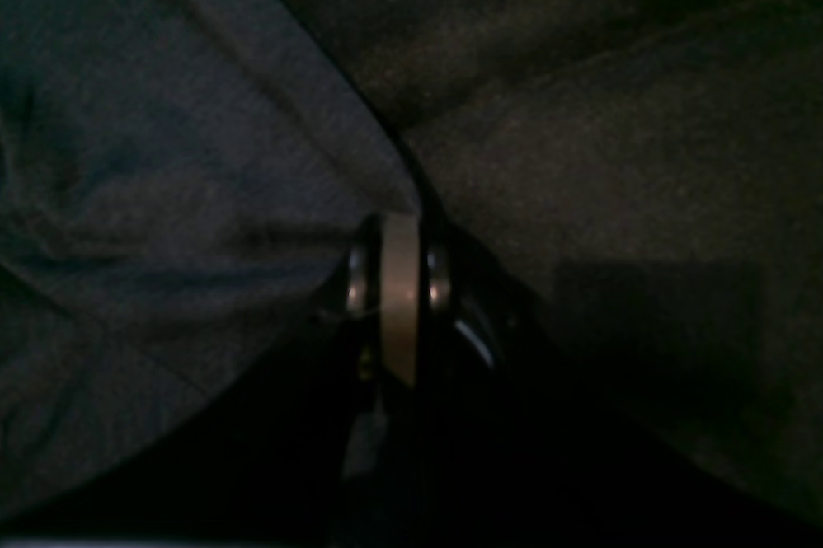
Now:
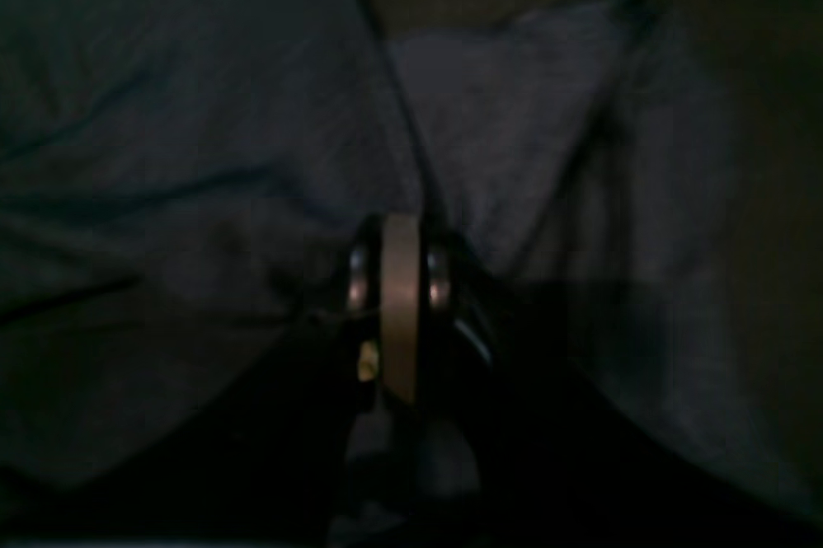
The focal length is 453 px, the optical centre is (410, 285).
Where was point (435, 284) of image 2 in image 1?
on the gripper
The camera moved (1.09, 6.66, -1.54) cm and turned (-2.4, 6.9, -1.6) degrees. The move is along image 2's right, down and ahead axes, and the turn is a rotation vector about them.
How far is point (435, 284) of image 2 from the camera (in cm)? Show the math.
Same point in image 1: it moves with the camera, so can't triangulate
Estimated depth ≈ 9.2 cm
